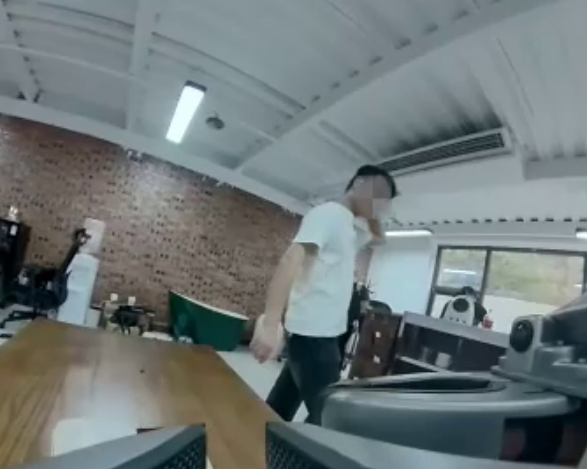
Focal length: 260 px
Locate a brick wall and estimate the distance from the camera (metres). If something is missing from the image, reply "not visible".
(118, 216), 3.00 m
